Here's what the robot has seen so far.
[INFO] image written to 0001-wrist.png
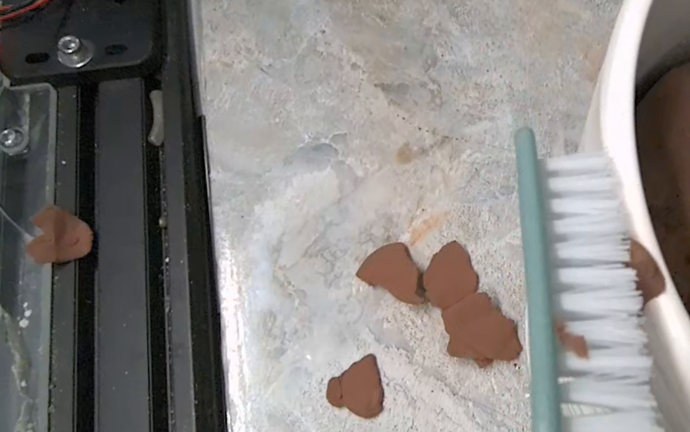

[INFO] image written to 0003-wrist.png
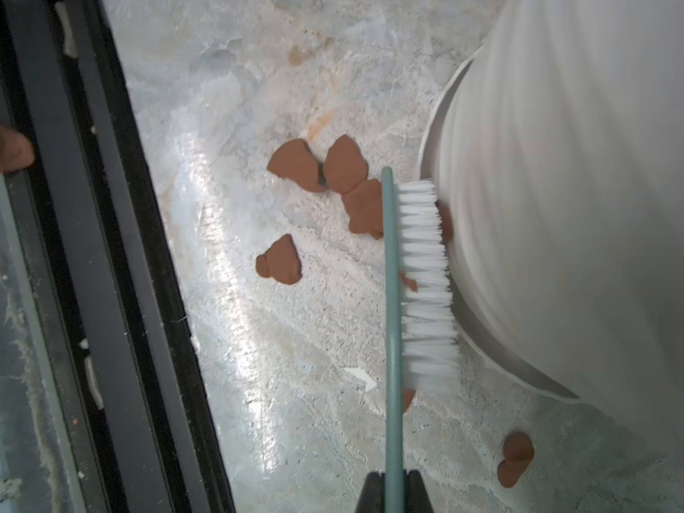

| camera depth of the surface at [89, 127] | 19.1 cm |
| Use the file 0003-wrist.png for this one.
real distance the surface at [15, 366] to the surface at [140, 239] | 8.8 cm |
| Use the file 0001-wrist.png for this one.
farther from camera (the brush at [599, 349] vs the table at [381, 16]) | the table |
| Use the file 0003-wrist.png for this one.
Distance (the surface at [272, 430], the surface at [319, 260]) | 9.9 cm |
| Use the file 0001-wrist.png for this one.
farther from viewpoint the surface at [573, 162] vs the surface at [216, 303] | the surface at [216, 303] |
